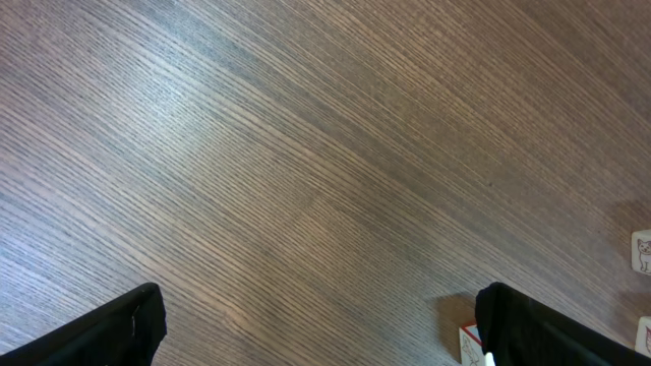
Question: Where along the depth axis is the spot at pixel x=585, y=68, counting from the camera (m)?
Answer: 0.226 meters

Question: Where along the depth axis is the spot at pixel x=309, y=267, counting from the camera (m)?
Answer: 0.207 meters

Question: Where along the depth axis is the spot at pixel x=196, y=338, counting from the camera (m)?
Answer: 0.200 meters

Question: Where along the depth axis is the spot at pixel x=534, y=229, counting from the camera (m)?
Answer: 0.229 meters

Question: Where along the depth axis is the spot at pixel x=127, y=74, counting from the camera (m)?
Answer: 0.184 meters

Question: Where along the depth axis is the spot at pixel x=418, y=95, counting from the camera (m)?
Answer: 0.210 meters

